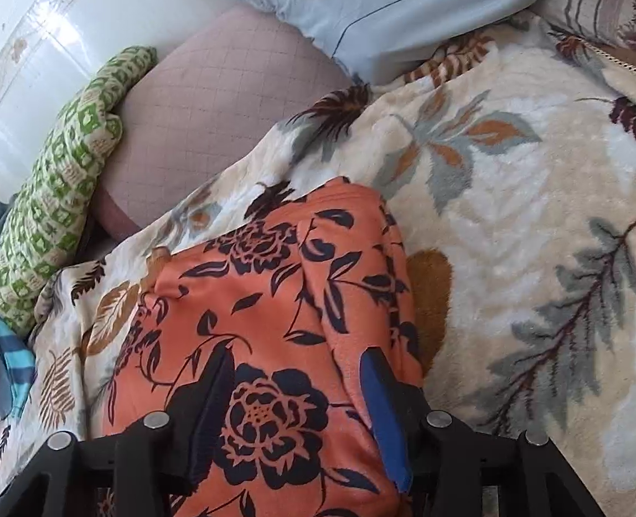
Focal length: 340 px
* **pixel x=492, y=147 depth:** 23.8cm
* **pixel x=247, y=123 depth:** 46.9cm
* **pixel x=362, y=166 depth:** 29.5cm
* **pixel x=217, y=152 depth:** 49.0cm
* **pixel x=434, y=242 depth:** 22.0cm
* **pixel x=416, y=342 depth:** 16.3cm
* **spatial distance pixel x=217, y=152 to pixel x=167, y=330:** 34.3cm
